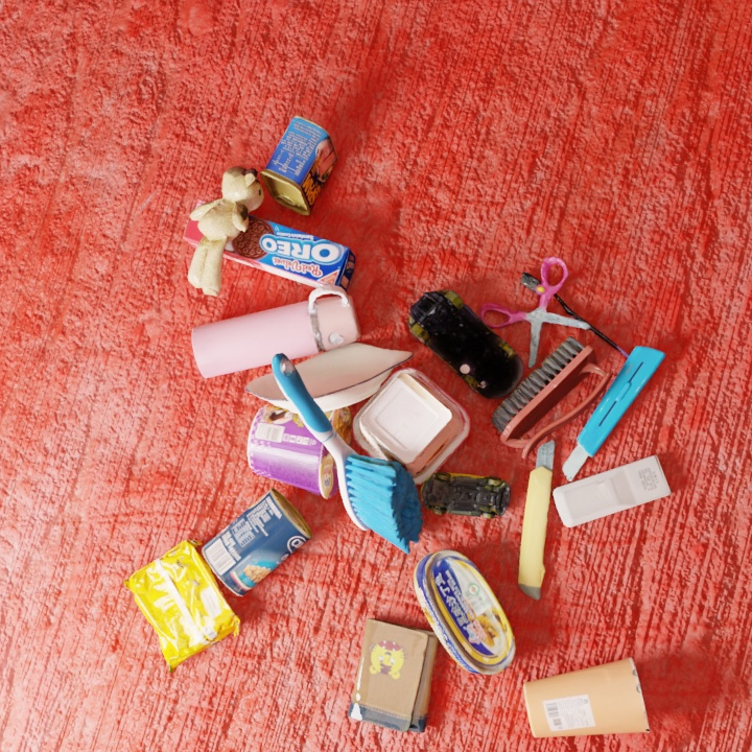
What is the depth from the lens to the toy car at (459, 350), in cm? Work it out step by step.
Opposite edges: (419, 298), (512, 389)
Actual size parallel to the image plane ≈ 15.4 cm
Size in the image = √((512 - 419)² + (389 - 298)²) = 130 px
Focal length ≈ 960 px
Depth = focal length × actual size / size in the image = 960 × 15.4 / 130 = 113.7 cm
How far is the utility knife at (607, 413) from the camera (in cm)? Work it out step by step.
Opposite edges: (652, 348), (564, 475)
Actual size parallel to the image plane ≈ 17.9 cm
Size in the image = √((652 - 564)² + (475 - 348)²) = 155 px
Depth = focal length × actual size / size in the image = 960 × 17.9 / 155 = 110.9 cm
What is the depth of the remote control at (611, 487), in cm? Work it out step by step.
Opposite edges: (557, 510), (664, 474)
Actual size parallel to the image plane ≈ 12.9 cm
Size in the image = √((664 - 557)² + (510 - 474)²) = 113 px
Depth = focal length × actual size / size in the image = 960 × 12.9 / 113 = 109.6 cm
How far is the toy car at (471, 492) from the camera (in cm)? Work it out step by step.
Opposite edges: (420, 491), (510, 497)
Actual size parallel to the image plane ≈ 10.4 cm
Size in the image = √((510 - 420)² + (497 - 491)²) = 90 px
Depth = focal length × actual size / size in the image = 960 × 10.4 / 90 = 110.9 cm
